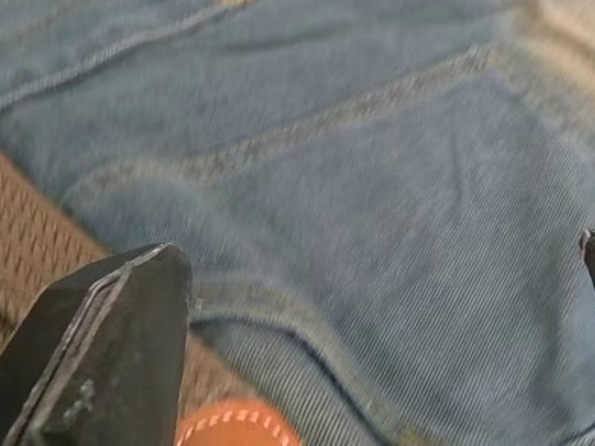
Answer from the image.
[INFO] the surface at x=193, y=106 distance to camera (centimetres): 22
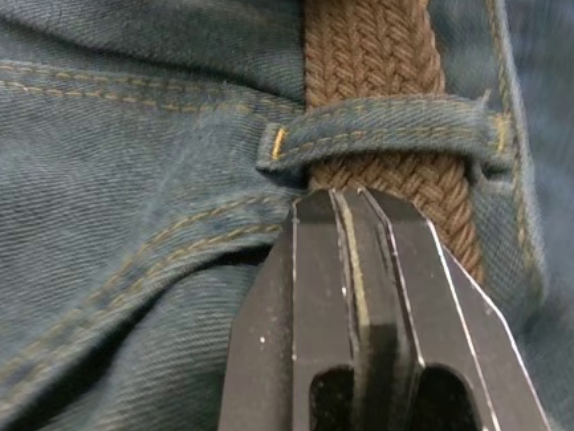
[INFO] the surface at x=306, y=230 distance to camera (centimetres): 7
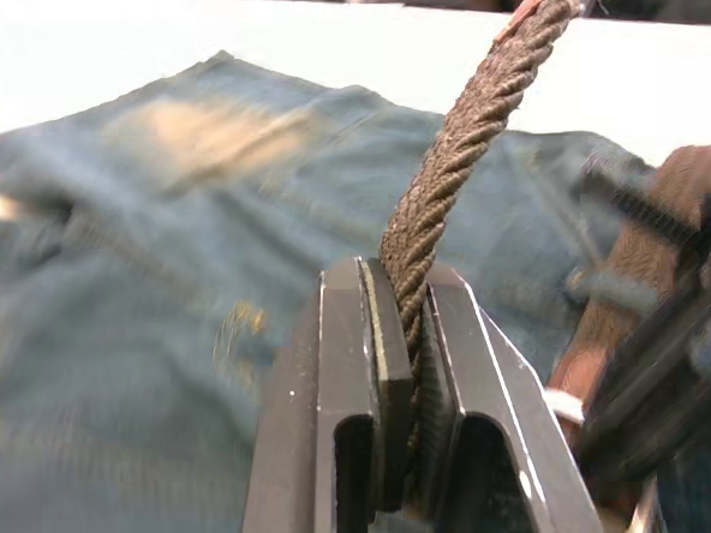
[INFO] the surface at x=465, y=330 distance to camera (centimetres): 7
